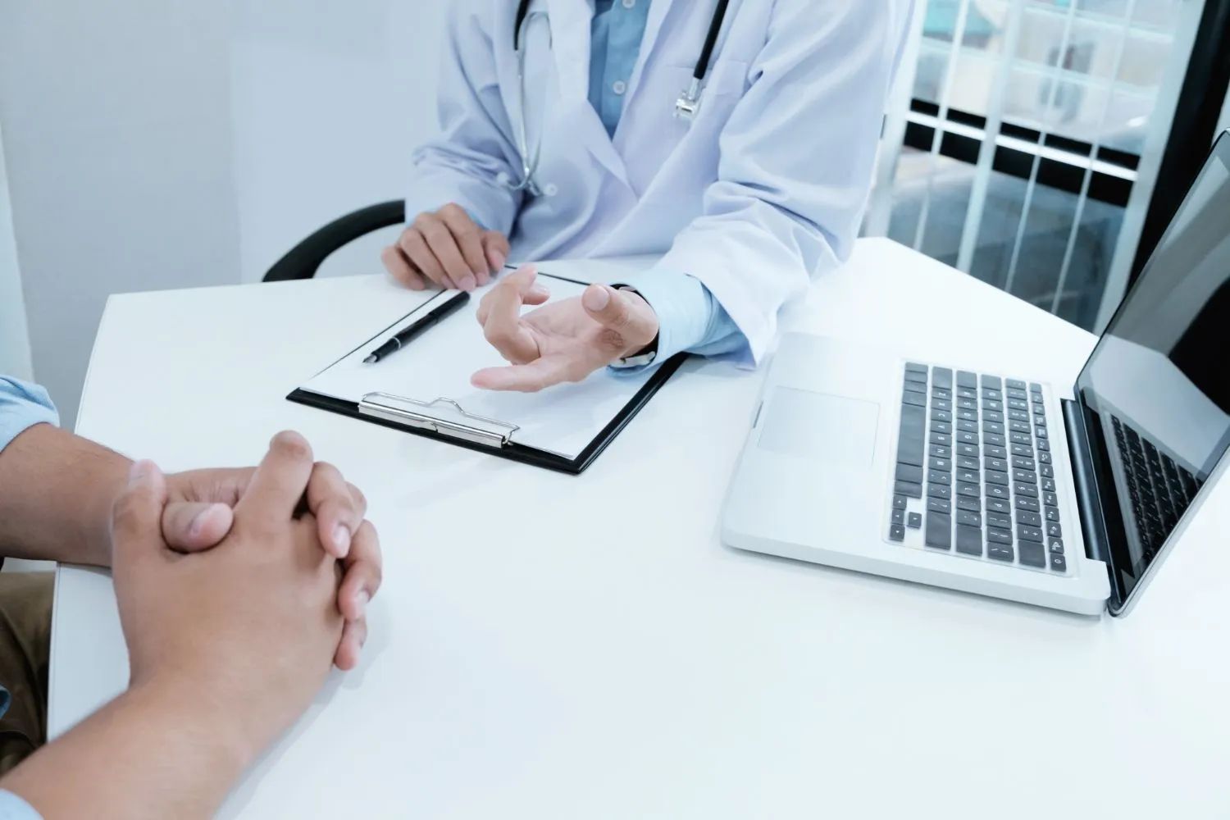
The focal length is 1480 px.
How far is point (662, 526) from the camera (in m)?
0.991
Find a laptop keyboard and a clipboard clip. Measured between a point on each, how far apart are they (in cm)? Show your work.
Laptop keyboard: pixel (977, 468), depth ≈ 103.5 cm
Clipboard clip: pixel (435, 421), depth ≈ 107.3 cm
Gap across the image ≈ 38.6 cm
Depth gap = 107.3 − 103.5 = 3.8 cm
Straight-line distance = √(gap across the image² + depth gap²) = √(38.6² + 3.8²) = 38.8 cm
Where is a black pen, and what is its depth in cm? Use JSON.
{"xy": [418, 327], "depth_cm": 120.9}
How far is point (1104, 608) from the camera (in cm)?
94.7
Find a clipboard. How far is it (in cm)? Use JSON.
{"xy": [475, 406], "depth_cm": 110.8}
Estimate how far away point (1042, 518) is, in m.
0.994
